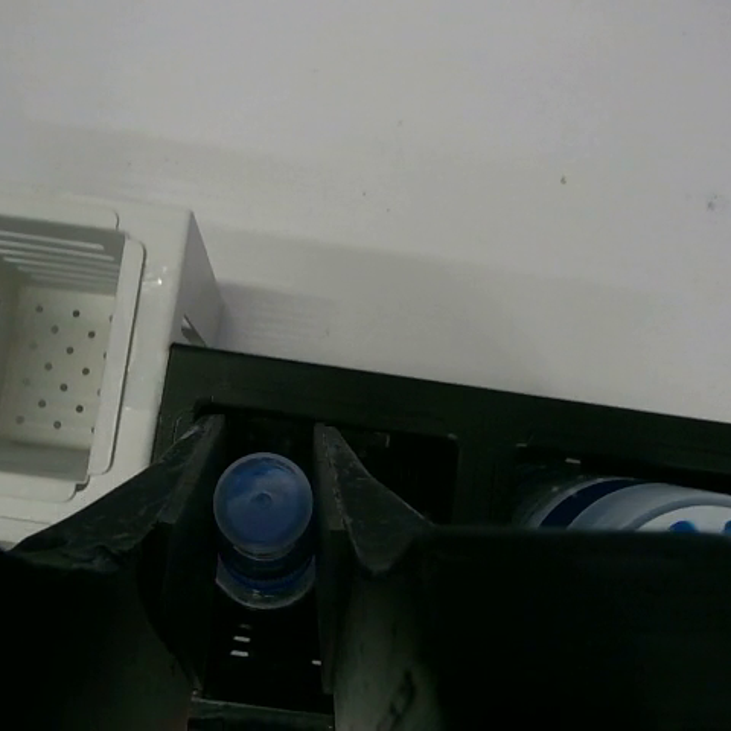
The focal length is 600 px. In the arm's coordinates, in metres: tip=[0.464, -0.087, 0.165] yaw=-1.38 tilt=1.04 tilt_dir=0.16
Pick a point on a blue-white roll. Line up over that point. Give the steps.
Blue-white roll: at (658, 510)
Spot straight below the gripper: (266, 442)
Gap right in the picture ~ 0.089 m
Gap up in the picture ~ -0.017 m
Picture right, in the arm's axes = (cos(yaw), sin(yaw)) = (cos(-1.38), sin(-1.38)) = (0.190, -0.982)
Picture up, in the arm's axes = (-sin(yaw), cos(yaw)) = (0.982, 0.190)
Move = gap right * picture right + gap up * picture up = 0.089 * (0.190, -0.982) + (-0.017) * (0.982, 0.190) = (0.000, -0.091) m
Target = tip + move = (0.464, -0.087) + (0.000, -0.091) = (0.464, -0.178) m
Distance to move = sqrt(0.000**2 + (-0.091)**2) = 0.091 m
Lined up already (within 0.02 m)? 0.091 >= 0.02, so no
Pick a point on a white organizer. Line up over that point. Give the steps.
White organizer: at (5, 351)
Spot straight below the gripper: (266, 442)
Gap right in the picture ~ -0.118 m
Gap up in the picture ~ 0.043 m
Picture right, in the arm's axes = (cos(yaw), sin(yaw)) = (cos(-1.38), sin(-1.38)) = (0.190, -0.982)
Picture up, in the arm's axes = (-sin(yaw), cos(yaw)) = (0.982, 0.190)
Move = gap right * picture right + gap up * picture up = -0.118 * (0.190, -0.982) + 0.043 * (0.982, 0.190) = (0.020, 0.124) m
Target = tip + move = (0.464, -0.087) + (0.020, 0.124) = (0.484, 0.037) m
Distance to move = sqrt(0.020**2 + 0.124**2) = 0.126 m
Lined up already (within 0.02 m)? 0.126 >= 0.02, so no
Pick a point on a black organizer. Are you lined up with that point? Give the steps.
Black organizer: at (414, 402)
Spot straight below the gripper: (266, 442)
Gap right in the picture ~ 0.041 m
Gap up in the picture ~ 0.010 m
Picture right, in the arm's axes = (cos(yaw), sin(yaw)) = (cos(-1.38), sin(-1.38)) = (0.190, -0.982)
Picture up, in the arm's axes = (-sin(yaw), cos(yaw)) = (0.982, 0.190)
Move = gap right * picture right + gap up * picture up = 0.041 * (0.190, -0.982) + 0.010 * (0.982, 0.190) = (0.018, -0.038) m
Target = tip + move = (0.464, -0.087) + (0.018, -0.038) = (0.482, -0.125) m
Distance to move = sqrt(0.018**2 + (-0.038)**2) = 0.042 m
Lined up (within 0.02 m)? 0.042 >= 0.02, so no
